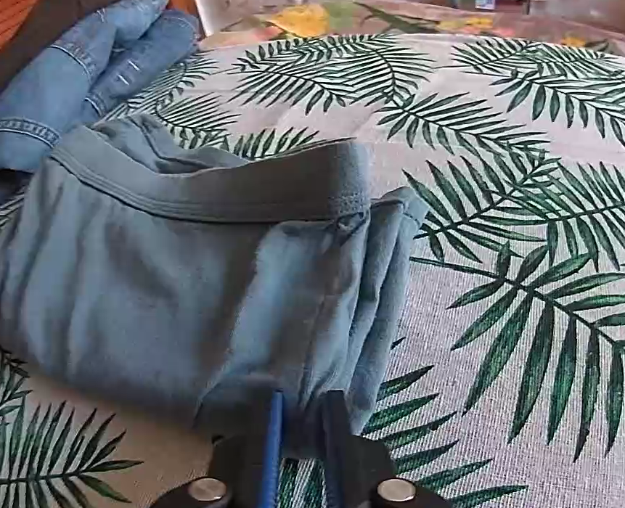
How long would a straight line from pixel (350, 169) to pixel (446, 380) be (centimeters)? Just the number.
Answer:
9.1
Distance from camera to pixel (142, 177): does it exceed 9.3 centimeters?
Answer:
yep
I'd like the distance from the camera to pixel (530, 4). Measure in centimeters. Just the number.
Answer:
147.8
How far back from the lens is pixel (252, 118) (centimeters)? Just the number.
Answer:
30.8
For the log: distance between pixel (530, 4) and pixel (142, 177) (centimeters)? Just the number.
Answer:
186.0
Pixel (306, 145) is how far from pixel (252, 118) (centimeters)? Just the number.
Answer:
6.2
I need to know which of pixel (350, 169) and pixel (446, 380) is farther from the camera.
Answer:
pixel (350, 169)
